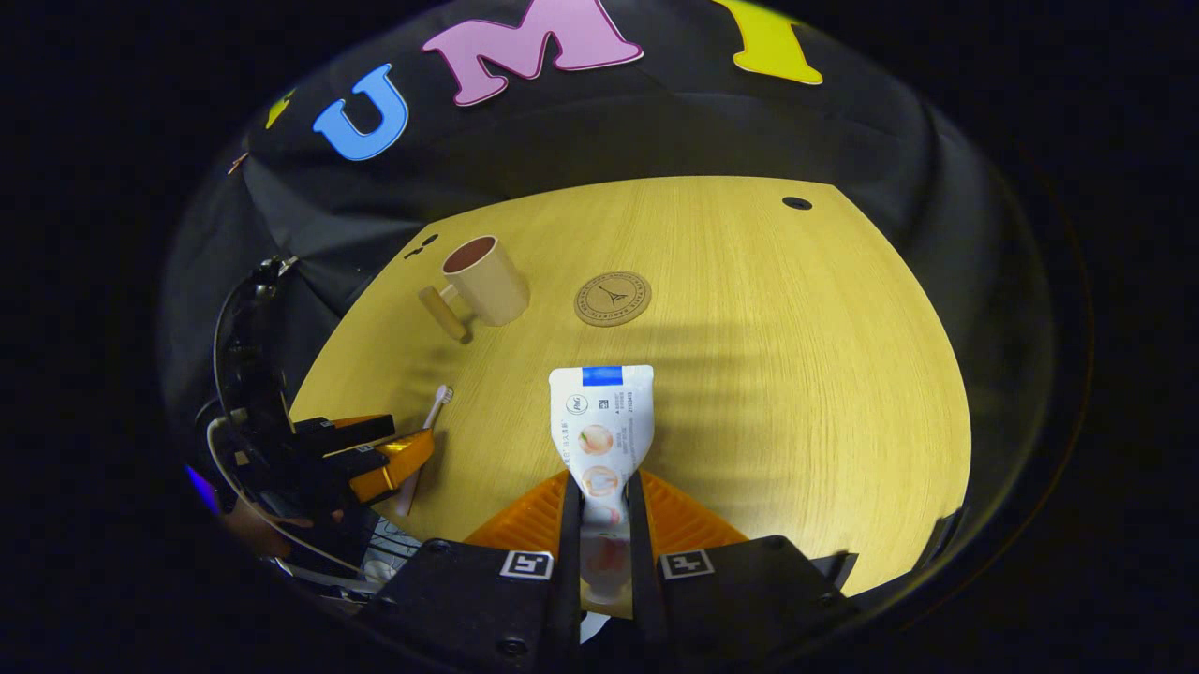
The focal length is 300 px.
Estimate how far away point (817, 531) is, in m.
0.14
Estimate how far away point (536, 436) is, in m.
0.27
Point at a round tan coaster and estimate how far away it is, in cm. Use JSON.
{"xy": [614, 296], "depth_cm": 35.5}
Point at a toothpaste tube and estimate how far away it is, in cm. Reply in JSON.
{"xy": [601, 396], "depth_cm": 13.1}
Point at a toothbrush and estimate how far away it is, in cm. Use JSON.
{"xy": [443, 399], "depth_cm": 31.1}
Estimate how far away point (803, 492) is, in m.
0.17
